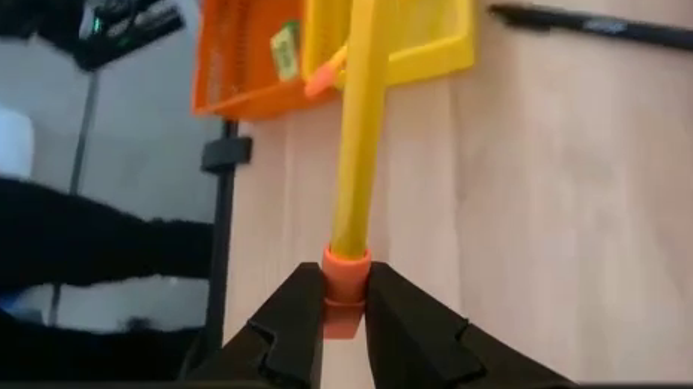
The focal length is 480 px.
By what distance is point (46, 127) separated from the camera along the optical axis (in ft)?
7.842

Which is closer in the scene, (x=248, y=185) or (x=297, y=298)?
(x=297, y=298)

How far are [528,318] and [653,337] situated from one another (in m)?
0.057

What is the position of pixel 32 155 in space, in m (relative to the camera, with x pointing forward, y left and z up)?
(2.379, 1.649, 0.204)

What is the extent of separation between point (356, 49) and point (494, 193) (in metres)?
0.237

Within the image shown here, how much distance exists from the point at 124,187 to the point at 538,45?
6.264 ft

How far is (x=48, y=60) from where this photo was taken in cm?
259.1

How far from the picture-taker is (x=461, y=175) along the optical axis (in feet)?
1.033

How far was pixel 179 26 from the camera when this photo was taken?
0.522 metres

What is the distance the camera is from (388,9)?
0.080 meters

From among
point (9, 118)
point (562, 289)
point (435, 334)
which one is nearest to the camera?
point (435, 334)

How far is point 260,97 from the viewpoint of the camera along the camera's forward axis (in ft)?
1.172

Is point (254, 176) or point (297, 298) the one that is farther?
point (254, 176)

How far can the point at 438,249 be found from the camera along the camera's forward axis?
31.0 cm

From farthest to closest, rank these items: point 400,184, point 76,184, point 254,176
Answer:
point 76,184 → point 254,176 → point 400,184

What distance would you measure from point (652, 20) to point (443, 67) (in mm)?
113

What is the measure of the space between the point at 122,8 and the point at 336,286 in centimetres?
58.6

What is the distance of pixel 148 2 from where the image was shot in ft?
1.783

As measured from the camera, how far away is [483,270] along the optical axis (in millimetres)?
293

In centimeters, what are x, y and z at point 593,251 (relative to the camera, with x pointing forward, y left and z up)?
(26.7, -13.0, -3.0)

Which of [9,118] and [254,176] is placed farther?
[9,118]

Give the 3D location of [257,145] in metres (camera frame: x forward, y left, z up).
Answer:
(0.416, 0.078, 0.043)

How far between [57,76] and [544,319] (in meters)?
2.857
